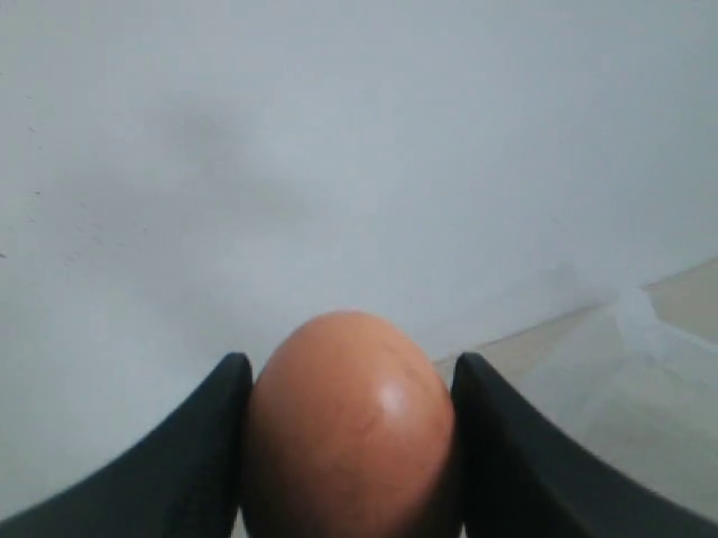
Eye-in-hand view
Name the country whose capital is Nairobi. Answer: Kenya
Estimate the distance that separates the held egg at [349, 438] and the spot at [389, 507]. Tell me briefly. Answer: It comes to 1.2 centimeters.
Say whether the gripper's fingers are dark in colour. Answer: Yes, the gripper's fingers are dark.
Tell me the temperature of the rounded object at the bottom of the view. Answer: Can't tell from a photo
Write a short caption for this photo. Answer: Gripper holding a rounded orange-brown object
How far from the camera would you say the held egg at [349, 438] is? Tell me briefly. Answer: It's about 9.0 centimeters away.
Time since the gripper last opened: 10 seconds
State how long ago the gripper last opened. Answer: 10 seconds
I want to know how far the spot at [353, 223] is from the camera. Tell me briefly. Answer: 49.5 centimeters, roughly.
